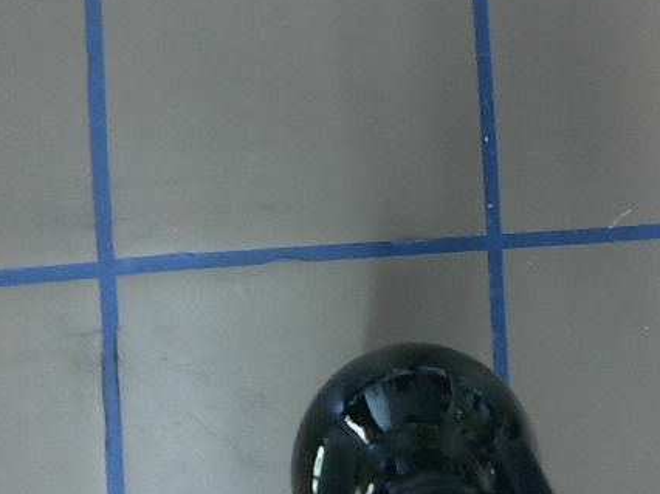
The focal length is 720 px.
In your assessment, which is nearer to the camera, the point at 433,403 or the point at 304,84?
the point at 433,403

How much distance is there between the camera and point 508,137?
0.456 metres

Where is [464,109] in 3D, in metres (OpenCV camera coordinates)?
(0.086, -0.089, 0.455)

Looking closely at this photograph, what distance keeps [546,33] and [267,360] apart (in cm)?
27.6

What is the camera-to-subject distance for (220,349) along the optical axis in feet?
1.470

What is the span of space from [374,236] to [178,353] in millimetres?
140

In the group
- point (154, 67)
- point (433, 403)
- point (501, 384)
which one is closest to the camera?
point (433, 403)

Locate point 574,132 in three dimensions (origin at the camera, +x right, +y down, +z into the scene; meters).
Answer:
(0.159, -0.075, 0.458)

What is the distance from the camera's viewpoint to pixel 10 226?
17.39 inches

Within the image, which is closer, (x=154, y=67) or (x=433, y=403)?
(x=433, y=403)

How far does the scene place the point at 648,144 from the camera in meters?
0.461

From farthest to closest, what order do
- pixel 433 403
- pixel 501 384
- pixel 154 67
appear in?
pixel 154 67 → pixel 501 384 → pixel 433 403

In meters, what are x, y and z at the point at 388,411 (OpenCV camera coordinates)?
(0.017, 0.048, 0.213)

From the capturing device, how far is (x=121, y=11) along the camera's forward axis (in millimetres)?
444

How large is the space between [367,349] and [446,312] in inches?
2.19

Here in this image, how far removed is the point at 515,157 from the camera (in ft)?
1.498

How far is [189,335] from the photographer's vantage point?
44.7 centimetres

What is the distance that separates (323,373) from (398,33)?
221mm

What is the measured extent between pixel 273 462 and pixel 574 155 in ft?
0.897

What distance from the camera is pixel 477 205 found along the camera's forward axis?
17.93 inches

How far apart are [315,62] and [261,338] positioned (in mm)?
176

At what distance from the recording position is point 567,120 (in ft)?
1.503
